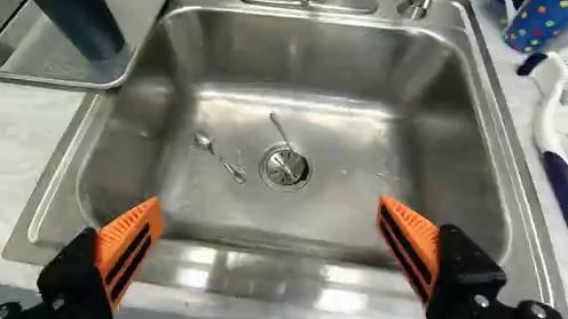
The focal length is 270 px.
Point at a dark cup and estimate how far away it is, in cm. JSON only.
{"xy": [77, 0], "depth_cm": 35.1}
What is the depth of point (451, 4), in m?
0.512
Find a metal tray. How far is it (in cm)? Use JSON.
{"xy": [31, 52], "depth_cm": 44.5}
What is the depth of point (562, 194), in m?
0.325
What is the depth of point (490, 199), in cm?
34.6
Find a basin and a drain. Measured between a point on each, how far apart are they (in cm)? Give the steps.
Basin: at (387, 103), depth ≈ 60.8 cm
Drain: at (283, 168), depth ≈ 58.4 cm
Difference across the image ≈ 27.4 cm
Depth difference = 60.8 − 58.4 = 2.4 cm
Straight-line distance = √(difference across the image² + depth difference²) = √(27.4² + 2.4²) = 27.5 cm
